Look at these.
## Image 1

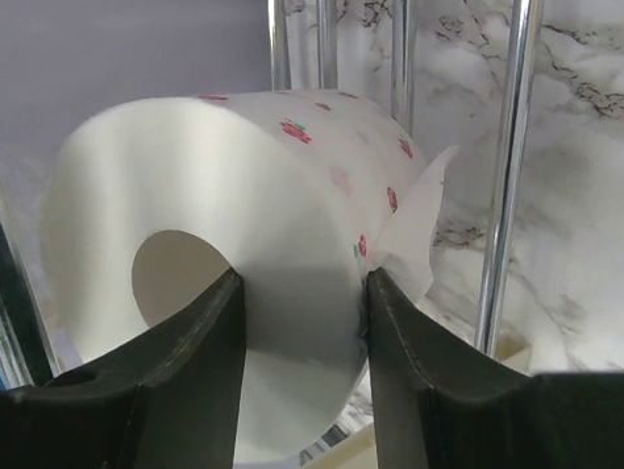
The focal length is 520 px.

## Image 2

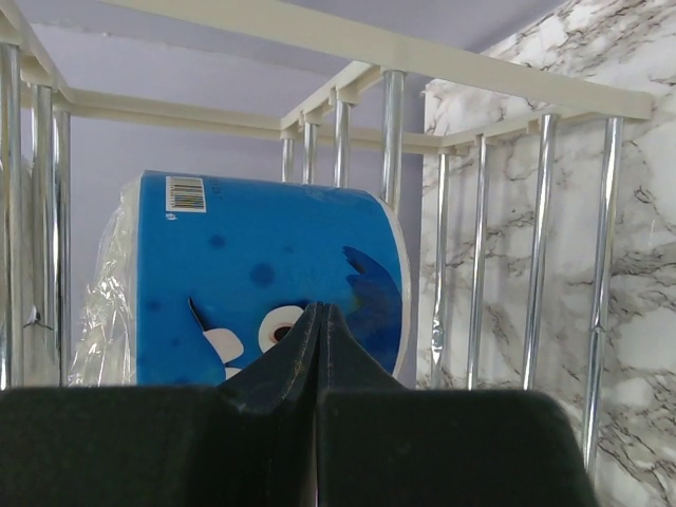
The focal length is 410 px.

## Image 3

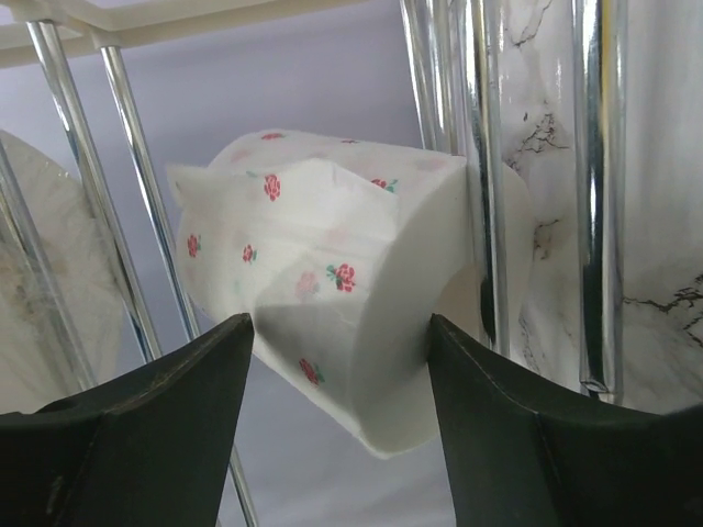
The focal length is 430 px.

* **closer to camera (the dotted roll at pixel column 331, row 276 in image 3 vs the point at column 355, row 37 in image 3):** The dotted roll at pixel column 331, row 276 in image 3
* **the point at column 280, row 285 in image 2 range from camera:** 140 mm
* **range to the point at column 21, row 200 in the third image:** 141 mm
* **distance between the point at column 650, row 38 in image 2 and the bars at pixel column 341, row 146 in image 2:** 216 mm
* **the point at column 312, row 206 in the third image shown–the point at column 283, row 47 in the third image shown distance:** 241 mm
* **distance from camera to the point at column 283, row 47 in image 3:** 318 mm
